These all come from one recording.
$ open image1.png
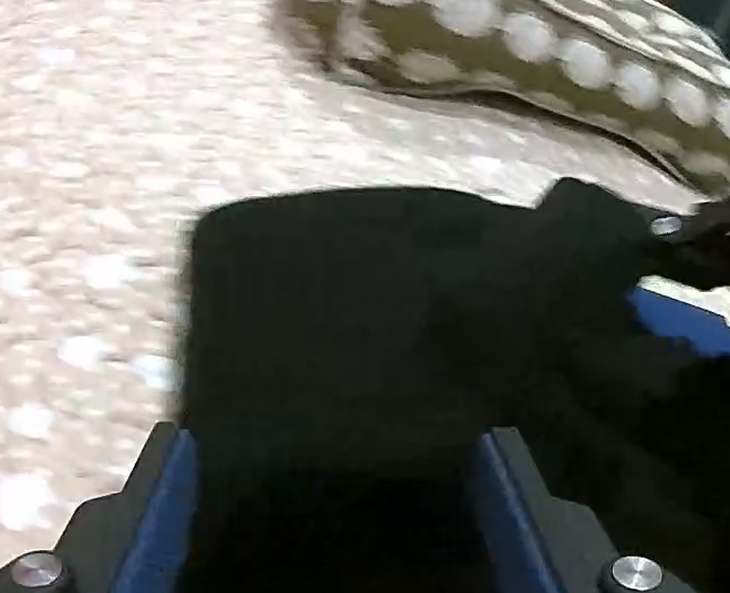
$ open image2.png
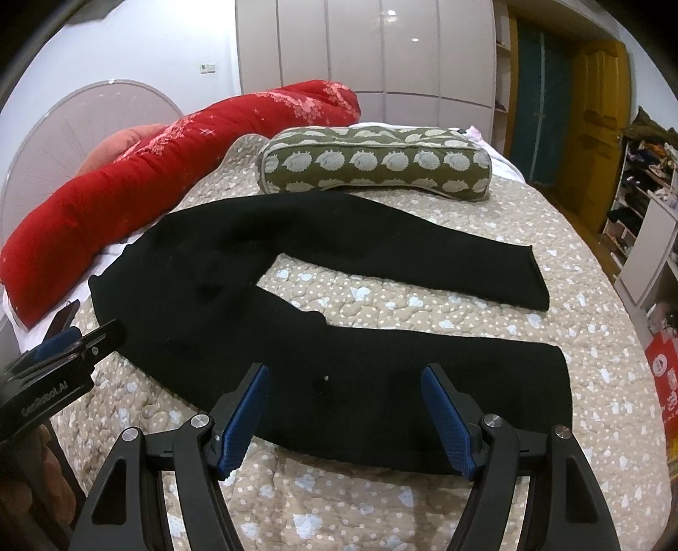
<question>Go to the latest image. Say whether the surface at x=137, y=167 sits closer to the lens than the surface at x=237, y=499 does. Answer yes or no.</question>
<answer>No</answer>
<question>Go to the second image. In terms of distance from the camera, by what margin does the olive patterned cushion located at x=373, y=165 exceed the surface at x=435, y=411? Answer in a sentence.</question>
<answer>Behind the surface at x=435, y=411, at a greater camera distance, sits the olive patterned cushion located at x=373, y=165, by 26.6 cm.</answer>
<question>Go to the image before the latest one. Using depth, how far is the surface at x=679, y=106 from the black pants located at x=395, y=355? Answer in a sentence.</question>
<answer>The direct distance between the surface at x=679, y=106 and the black pants located at x=395, y=355 works out to 37.9 cm.</answer>
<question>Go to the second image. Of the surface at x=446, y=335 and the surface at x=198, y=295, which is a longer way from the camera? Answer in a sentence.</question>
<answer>For the surface at x=446, y=335 versus the surface at x=198, y=295, the deeper object is the surface at x=198, y=295.</answer>
